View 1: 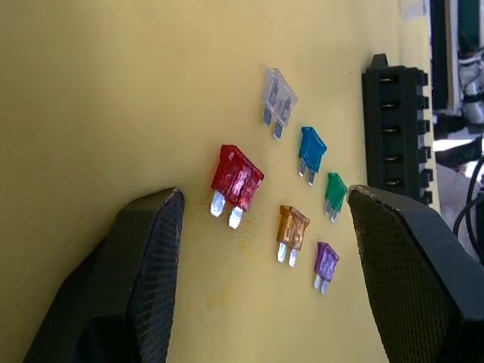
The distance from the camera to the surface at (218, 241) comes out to 11 cm.
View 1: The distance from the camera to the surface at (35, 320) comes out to 7 cm.
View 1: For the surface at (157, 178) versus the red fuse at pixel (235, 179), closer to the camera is the surface at (157, 178).
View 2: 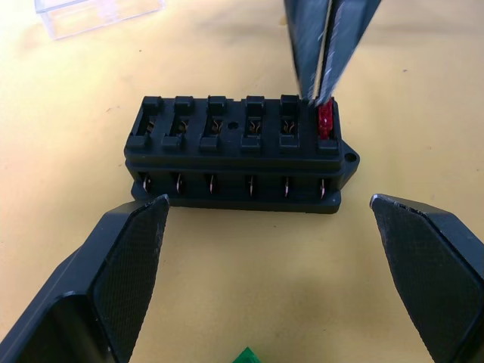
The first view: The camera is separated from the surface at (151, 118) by 9 cm.
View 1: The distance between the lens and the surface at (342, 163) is 20 cm.
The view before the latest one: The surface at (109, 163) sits 8 cm from the camera.
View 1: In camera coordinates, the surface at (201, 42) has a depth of 10 cm.
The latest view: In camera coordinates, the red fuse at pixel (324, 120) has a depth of 12 cm.
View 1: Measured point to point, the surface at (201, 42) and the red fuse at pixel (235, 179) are 4 cm apart.
